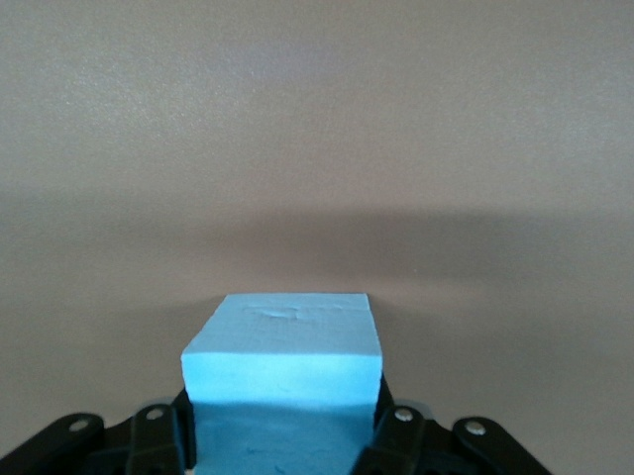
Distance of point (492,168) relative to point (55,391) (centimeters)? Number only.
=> 22.2
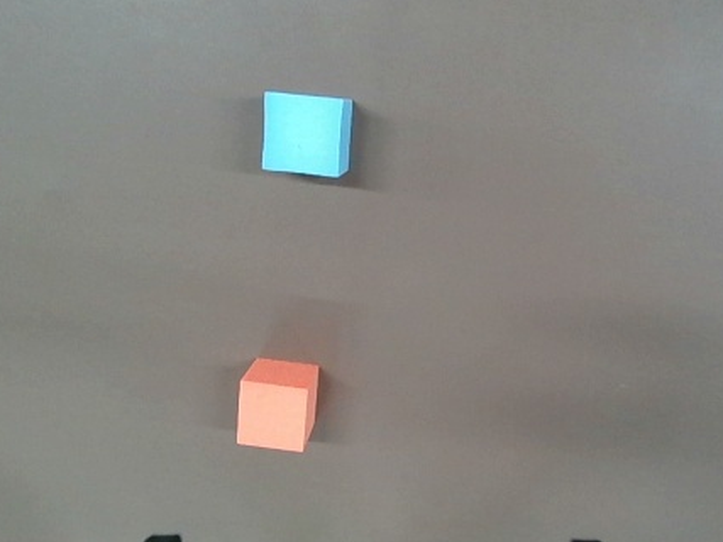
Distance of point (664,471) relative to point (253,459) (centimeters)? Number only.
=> 41.6
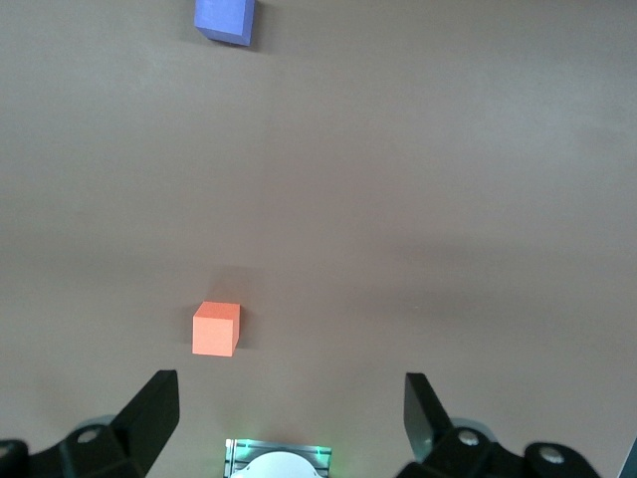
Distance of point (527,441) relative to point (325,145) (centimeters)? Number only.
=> 66.3
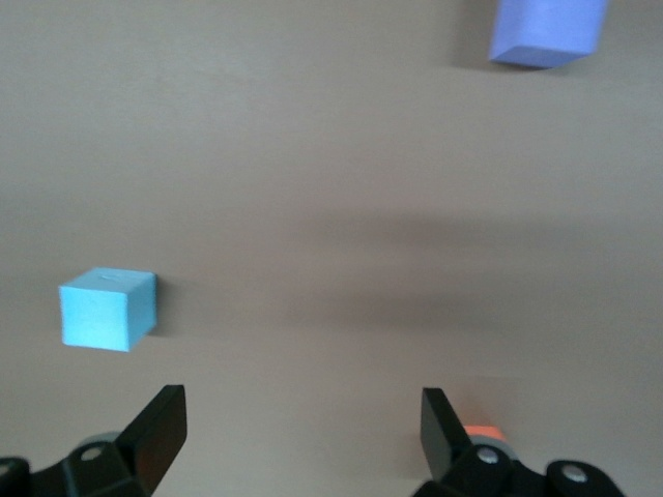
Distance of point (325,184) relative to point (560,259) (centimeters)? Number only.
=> 25.7
